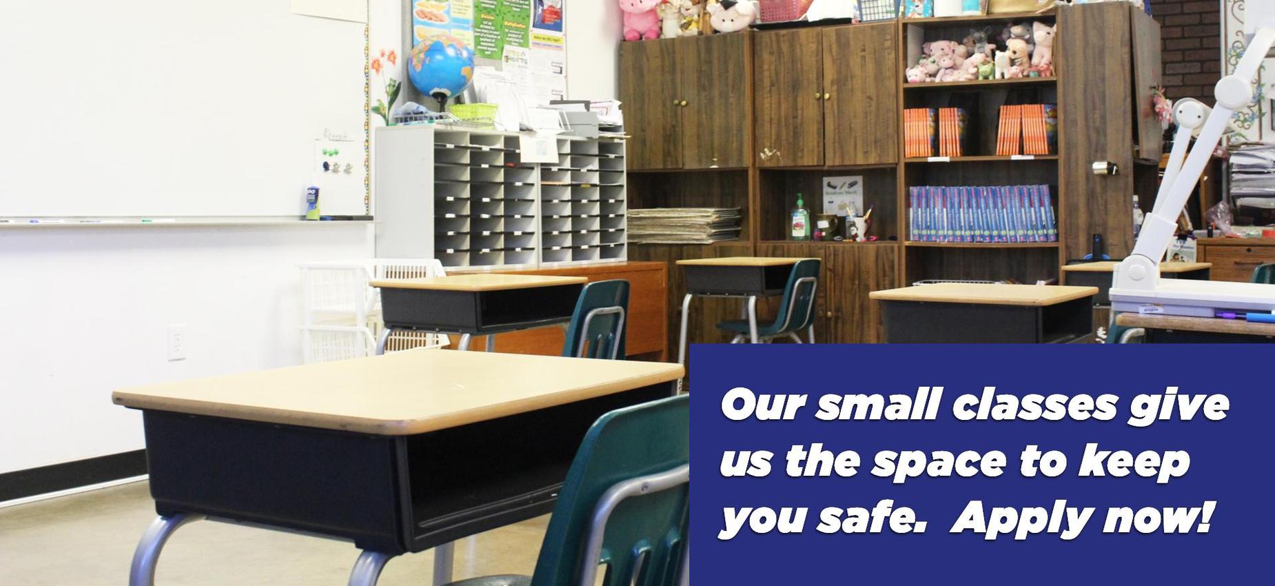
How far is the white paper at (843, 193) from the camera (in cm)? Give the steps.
Edges: (822, 195), (863, 195)
Actual size ≈ 23.3 cm
Size in pixels = 863 - 822 = 41 px
Focal length ≈ 1290 px
Depth = focal length × actual size / size in pixels = 1290 × 23.3 / 41 = 733.1 cm
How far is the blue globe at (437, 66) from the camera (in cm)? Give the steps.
Edges: (407, 66), (474, 66)
Actual size ≈ 30.5 cm
Size in pixels = 474 - 407 = 67 px
Depth = focal length × actual size / size in pixels = 1290 × 30.5 / 67 = 587.2 cm
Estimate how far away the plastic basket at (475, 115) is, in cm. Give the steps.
Edges: (447, 110), (496, 115)
Actual size ≈ 22.6 cm
Size in pixels = √((496 - 447)² + (115 - 110)²) = 49 px
Depth = focal length × actual size / size in pixels = 1290 × 22.6 / 49 = 595.0 cm
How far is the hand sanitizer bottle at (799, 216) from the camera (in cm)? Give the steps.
Edges: (799, 192), (800, 240)
Actual size ≈ 26.5 cm
Size in pixels = √((800 - 799)² + (240 - 192)²) = 48 px
Depth = focal length × actual size / size in pixels = 1290 × 26.5 / 48 = 712.2 cm
